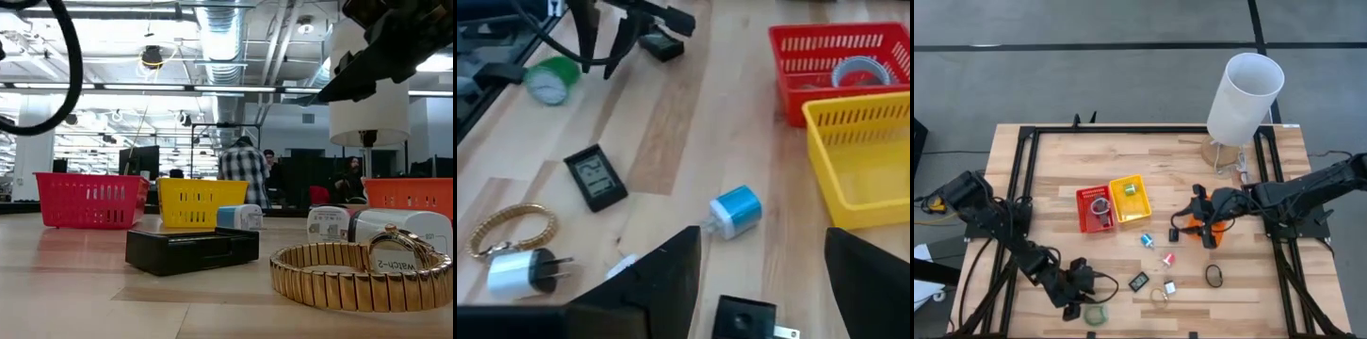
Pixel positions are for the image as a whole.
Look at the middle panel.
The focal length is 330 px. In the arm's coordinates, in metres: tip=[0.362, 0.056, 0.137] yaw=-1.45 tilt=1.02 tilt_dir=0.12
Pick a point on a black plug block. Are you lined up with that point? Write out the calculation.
Black plug block: at (748, 325)
Spot straight below the gripper: (748, 331)
Gap right in the image ≈ -0.001 m
Gap up in the image ≈ 0.004 m
Image right, in the arm's axes = (cos(yaw), sin(yaw)) = (cos(-1.45), sin(-1.45)) = (0.121, -0.993)
Image up, in the arm's axes = (-sin(yaw), cos(yaw)) = (0.993, 0.121)
Move = gap right × image right + gap up × image up = -0.001 × (0.121, -0.993) + 0.004 × (0.993, 0.121) = (0.004, 0.001) m
Goal = tip + move = (0.362, 0.056) + (0.004, 0.001) = (0.366, 0.057) m
Length of the move = √(0.004² + 0.001²) = 0.004 m
Lined up (within 0.02 m)? 0.004 < 0.02, so yes
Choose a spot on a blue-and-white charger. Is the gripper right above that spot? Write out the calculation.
Blue-and-white charger: at (736, 211)
Spot straight below the gripper: (748, 331)
Gap right in the image ≈ -0.006 m
Gap up in the image ≈ 0.088 m
Image right, in the arm's axes = (cos(yaw), sin(yaw)) = (cos(-1.45), sin(-1.45)) = (0.121, -0.993)
Image up, in the arm's axes = (-sin(yaw), cos(yaw)) = (0.993, 0.121)
Move = gap right × image right + gap up × image up = -0.006 × (0.121, -0.993) + 0.088 × (0.993, 0.121) = (0.087, 0.017) m
Goal = tip + move = (0.362, 0.056) + (0.087, 0.017) = (0.449, 0.073) m
Length of the move = √(0.087² + 0.017²) = 0.089 m
Lined up (within 0.02 m)? 0.089 ≥ 0.02, so no
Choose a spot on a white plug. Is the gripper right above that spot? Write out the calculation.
White plug: at (519, 273)
Spot straight below the gripper: (748, 331)
Gap right in the image ≈ -0.159 m
Gap up in the image ≈ 0.038 m
Image right, in the arm's axes = (cos(yaw), sin(yaw)) = (cos(-1.45), sin(-1.45)) = (0.121, -0.993)
Image up, in the arm's axes = (-sin(yaw), cos(yaw)) = (0.993, 0.121)
Move = gap right × image right + gap up × image up = -0.159 × (0.121, -0.993) + 0.038 × (0.993, 0.121) = (0.018, 0.162) m
Goal = tip + move = (0.362, 0.056) + (0.018, 0.162) = (0.380, 0.218) m
Length of the move = √(0.018² + 0.162²) = 0.163 m
Lined up (within 0.02 m)? 0.163 ≥ 0.02, so no
